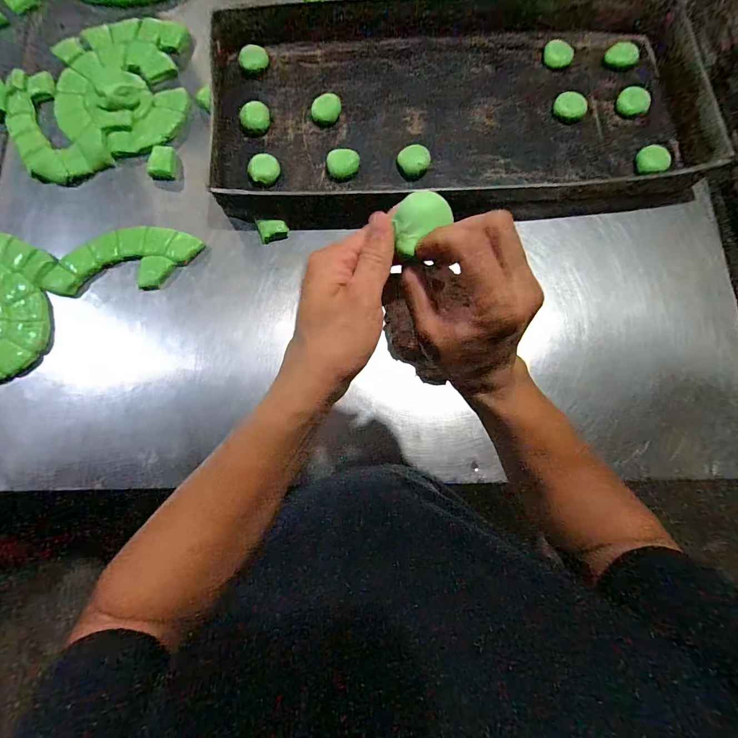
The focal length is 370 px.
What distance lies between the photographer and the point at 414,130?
0.642m

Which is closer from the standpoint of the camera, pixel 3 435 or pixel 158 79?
pixel 3 435

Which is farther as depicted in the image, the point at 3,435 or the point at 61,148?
the point at 61,148

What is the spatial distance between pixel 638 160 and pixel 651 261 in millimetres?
196

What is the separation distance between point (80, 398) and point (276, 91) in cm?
61.9

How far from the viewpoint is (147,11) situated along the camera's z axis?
715 mm

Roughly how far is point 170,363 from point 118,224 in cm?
25.9

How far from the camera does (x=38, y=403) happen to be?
559mm

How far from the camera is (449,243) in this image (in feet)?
0.728

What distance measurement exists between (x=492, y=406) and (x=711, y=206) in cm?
66.8

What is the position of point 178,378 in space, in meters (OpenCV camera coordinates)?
(-0.284, 0.014, 0.552)

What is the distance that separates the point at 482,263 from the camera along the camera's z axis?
21.5 cm

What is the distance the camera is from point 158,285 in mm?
589

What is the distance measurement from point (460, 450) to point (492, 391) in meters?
0.284

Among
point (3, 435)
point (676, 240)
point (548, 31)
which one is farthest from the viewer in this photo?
point (548, 31)

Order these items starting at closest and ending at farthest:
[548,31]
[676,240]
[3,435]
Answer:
1. [3,435]
2. [676,240]
3. [548,31]

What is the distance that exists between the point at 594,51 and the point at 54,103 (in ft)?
3.169

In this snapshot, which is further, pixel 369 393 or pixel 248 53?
pixel 248 53

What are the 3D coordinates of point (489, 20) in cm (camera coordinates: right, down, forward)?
(22.2, -64.3, 68.2)

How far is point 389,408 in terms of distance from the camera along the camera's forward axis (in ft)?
1.826

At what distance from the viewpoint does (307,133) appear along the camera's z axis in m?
0.655

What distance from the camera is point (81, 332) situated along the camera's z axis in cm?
57.2

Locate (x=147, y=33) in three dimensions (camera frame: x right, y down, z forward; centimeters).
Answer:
(-40.9, -62.0, 68.3)
